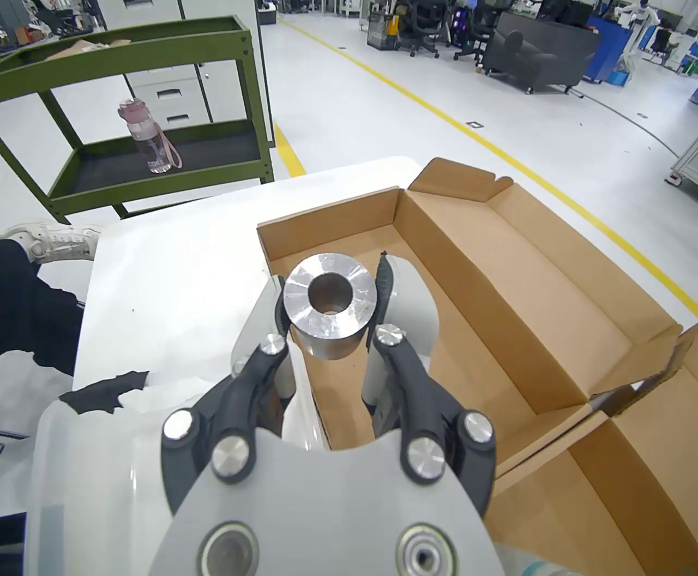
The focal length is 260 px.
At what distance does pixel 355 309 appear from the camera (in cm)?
10.9

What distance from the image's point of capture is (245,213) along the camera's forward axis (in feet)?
1.442

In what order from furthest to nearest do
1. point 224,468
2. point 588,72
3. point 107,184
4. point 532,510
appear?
1. point 588,72
2. point 107,184
3. point 532,510
4. point 224,468

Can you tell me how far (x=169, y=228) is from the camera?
1.384ft

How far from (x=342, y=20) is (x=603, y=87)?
4.334m

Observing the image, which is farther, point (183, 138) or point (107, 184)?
point (183, 138)

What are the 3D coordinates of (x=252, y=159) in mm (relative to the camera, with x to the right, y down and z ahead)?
(-301, -386, 866)

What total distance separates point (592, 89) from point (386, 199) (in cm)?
412.2

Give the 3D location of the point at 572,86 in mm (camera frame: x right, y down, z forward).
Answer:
(2389, -1944, 2448)

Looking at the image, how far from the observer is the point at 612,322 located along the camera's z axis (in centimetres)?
31.8

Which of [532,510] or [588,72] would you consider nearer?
[532,510]

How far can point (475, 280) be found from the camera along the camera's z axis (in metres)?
0.286

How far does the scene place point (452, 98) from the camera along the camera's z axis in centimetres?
227.2

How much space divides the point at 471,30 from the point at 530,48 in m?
1.171

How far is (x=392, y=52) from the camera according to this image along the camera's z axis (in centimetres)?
321.7

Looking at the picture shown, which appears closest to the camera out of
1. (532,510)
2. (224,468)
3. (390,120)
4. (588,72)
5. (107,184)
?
(224,468)

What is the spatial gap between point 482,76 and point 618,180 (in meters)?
1.989

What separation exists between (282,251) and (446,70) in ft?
11.554

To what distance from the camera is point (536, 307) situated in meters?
0.266

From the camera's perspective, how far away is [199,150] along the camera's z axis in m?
0.905

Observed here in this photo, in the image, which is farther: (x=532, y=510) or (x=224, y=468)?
(x=532, y=510)

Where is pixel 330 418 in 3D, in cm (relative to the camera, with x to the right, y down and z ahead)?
(-1.2, 14.2, 25.4)

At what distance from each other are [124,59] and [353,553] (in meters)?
0.838
